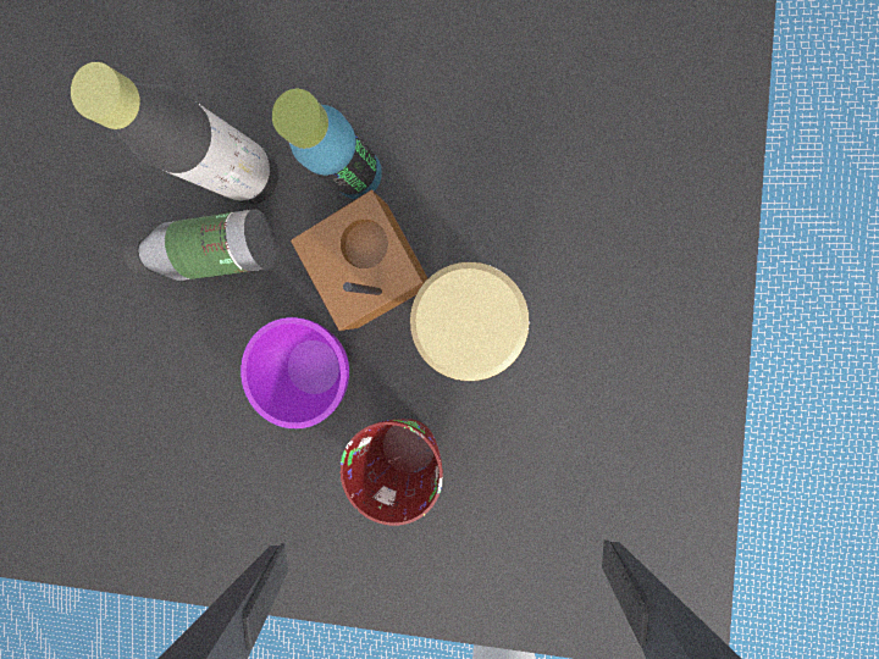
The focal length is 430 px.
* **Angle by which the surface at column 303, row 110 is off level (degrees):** 0
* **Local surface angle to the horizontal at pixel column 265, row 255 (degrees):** 90
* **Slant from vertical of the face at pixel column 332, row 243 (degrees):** 90
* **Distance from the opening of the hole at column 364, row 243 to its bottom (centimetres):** 1.1
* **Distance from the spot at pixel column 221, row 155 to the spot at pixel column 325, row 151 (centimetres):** 8.3
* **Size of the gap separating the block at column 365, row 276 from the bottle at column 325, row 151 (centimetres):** 1.4
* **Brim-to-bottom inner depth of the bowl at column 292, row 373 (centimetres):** 3.7
